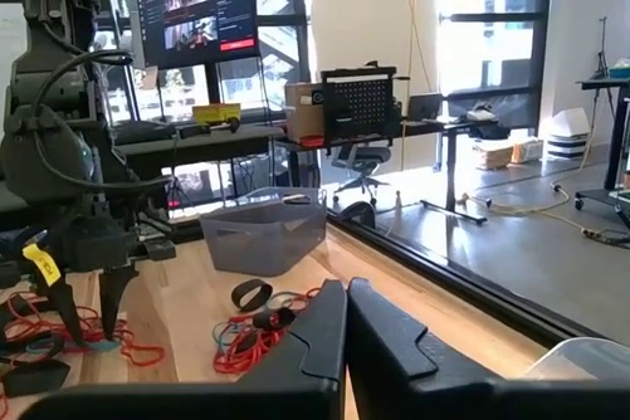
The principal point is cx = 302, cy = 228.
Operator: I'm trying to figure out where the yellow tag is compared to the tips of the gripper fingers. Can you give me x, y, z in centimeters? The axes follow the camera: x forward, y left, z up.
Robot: 25.7, 25.6, -0.7
